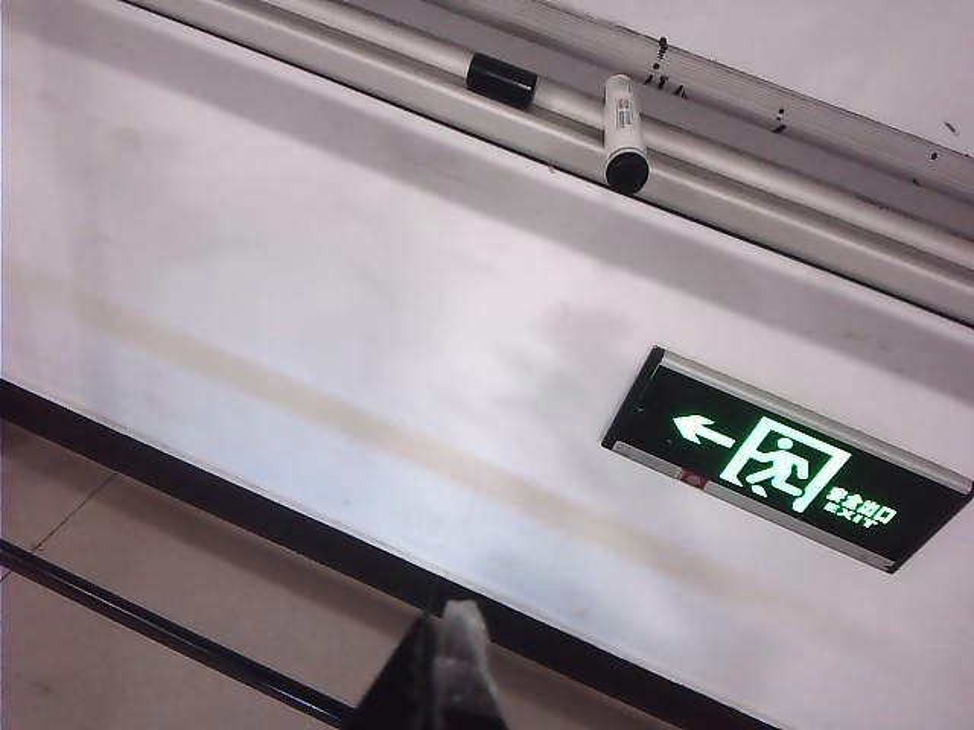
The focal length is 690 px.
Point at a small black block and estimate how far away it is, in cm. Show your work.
Position in the image: (502, 81)
Edge pixels: (467, 69), (533, 93)
Apparent size = sqrt((533 - 467)^2 + (93 - 69)^2) = 70 px
Actual size: about 3.4 cm
Distance = focal length * actual size / apparent size = 690 * 3.4 / 70 = 33.5 cm
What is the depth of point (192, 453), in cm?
117.9
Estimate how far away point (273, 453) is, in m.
1.107
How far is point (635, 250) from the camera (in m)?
0.727
